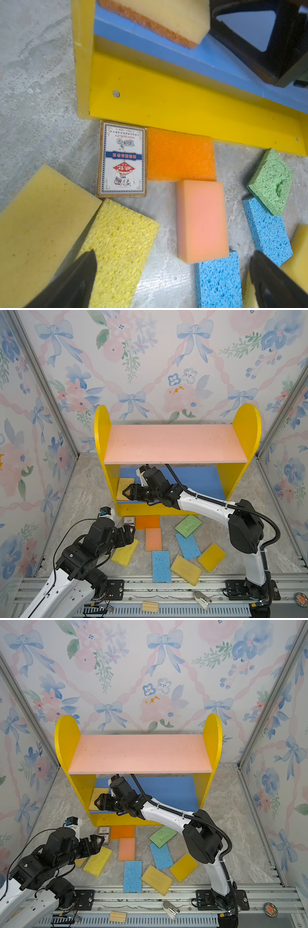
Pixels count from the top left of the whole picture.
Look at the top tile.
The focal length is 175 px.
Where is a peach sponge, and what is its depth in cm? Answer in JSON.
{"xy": [201, 218], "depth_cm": 24.2}
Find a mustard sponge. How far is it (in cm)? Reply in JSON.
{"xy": [16, 232], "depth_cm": 16.0}
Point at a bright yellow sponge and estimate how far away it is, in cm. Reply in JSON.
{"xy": [121, 237], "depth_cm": 20.3}
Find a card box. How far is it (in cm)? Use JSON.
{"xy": [122, 159], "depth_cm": 21.8}
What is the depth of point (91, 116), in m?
0.22
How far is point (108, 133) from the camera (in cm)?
21.6
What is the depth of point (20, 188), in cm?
18.3
